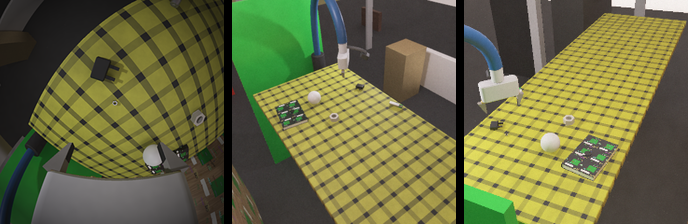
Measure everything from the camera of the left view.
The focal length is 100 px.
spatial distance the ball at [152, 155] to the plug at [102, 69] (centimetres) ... 24
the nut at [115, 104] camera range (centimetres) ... 22
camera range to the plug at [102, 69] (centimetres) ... 17
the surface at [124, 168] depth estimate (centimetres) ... 37
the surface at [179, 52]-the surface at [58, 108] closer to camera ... surface at [179, 52]
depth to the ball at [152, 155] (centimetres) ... 23
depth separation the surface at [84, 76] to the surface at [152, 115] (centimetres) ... 4
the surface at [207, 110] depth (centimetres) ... 21
